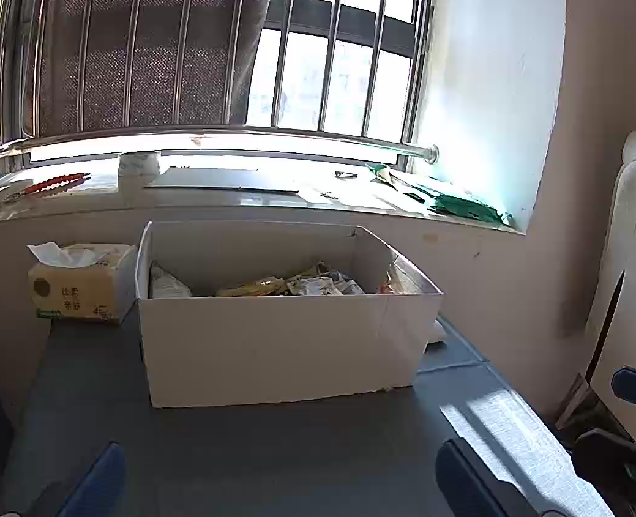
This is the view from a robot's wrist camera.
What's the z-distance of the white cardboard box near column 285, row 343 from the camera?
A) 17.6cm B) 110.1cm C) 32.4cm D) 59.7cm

C)

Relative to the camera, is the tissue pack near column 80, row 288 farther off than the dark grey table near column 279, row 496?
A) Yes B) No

A)

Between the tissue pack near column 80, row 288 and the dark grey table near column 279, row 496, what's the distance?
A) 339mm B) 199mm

A)

